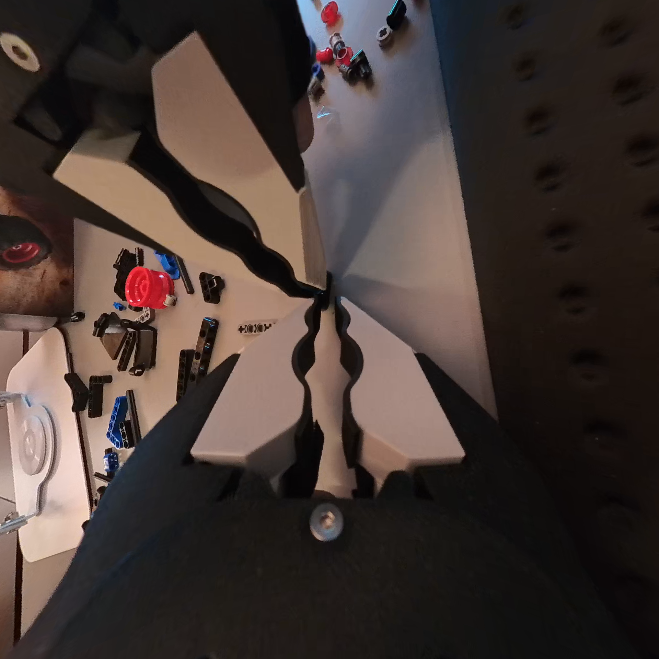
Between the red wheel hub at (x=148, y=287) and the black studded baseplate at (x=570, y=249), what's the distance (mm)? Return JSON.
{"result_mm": 243}
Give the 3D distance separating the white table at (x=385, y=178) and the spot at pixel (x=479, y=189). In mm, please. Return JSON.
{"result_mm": 51}
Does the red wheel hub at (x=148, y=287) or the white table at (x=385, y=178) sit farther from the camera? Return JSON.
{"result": "red wheel hub"}
